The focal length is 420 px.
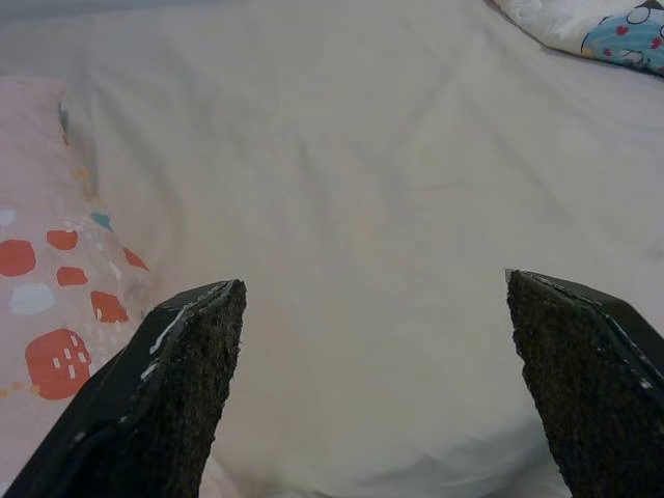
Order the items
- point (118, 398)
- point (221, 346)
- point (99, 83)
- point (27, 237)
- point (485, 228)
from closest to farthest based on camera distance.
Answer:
1. point (118, 398)
2. point (221, 346)
3. point (27, 237)
4. point (485, 228)
5. point (99, 83)

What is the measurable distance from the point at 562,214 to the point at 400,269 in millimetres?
202

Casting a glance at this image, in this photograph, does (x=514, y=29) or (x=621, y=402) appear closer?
(x=621, y=402)

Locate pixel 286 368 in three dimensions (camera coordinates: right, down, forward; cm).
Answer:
(-4.2, 10.4, 37.2)

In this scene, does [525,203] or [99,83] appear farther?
[99,83]

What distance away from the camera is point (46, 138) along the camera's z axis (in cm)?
42.4

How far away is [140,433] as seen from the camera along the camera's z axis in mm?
59

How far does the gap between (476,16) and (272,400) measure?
2.455 feet

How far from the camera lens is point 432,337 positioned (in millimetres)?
390

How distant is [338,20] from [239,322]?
80.3cm

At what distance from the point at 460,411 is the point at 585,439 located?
304 millimetres

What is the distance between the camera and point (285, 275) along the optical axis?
1.411ft

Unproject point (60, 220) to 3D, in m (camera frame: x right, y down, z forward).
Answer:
(-0.217, -0.023, 0.333)

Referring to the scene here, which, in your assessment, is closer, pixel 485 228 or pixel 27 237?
pixel 27 237

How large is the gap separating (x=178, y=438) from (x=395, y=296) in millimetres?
357

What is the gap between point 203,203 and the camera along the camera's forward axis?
48.8cm

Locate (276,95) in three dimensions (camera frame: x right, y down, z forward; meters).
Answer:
(-0.084, -0.222, 0.611)

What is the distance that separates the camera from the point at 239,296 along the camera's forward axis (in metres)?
0.105

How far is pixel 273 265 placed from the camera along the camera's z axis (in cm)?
43.8

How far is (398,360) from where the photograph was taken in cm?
37.7

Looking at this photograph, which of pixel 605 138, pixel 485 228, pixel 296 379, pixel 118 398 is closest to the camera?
pixel 118 398

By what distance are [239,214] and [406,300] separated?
209 millimetres

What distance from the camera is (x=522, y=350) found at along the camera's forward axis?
0.324ft
